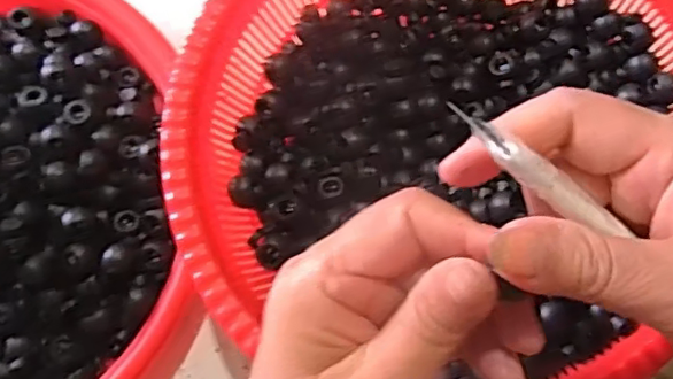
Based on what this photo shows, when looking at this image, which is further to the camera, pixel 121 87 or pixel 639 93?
pixel 121 87

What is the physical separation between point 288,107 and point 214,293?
0.098 meters

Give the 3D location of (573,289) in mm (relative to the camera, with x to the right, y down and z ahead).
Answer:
(61, 26, 169)

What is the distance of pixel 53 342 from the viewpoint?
0.351m

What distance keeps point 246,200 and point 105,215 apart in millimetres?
81

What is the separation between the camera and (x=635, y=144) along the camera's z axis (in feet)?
0.599

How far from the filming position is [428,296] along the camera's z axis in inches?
7.48

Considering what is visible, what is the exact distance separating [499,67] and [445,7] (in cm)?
4.8

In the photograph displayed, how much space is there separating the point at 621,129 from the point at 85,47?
295 millimetres

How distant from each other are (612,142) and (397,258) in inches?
2.78

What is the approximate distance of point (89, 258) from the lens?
347 mm

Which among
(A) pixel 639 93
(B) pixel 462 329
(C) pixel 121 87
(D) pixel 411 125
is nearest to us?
(B) pixel 462 329

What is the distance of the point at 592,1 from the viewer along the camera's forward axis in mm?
305

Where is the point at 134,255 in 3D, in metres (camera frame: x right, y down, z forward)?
(-0.092, 0.031, 0.351)

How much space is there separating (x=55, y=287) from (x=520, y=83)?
0.235m

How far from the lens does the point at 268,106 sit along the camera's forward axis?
1.078ft

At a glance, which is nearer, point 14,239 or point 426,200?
point 426,200

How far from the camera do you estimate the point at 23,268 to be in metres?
0.341

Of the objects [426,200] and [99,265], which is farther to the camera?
[99,265]

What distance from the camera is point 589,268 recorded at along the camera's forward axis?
0.167 metres

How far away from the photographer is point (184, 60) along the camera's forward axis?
0.971ft

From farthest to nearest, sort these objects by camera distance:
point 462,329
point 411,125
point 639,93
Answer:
point 411,125 > point 639,93 > point 462,329

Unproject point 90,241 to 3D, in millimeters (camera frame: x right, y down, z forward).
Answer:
(-111, 24, 346)
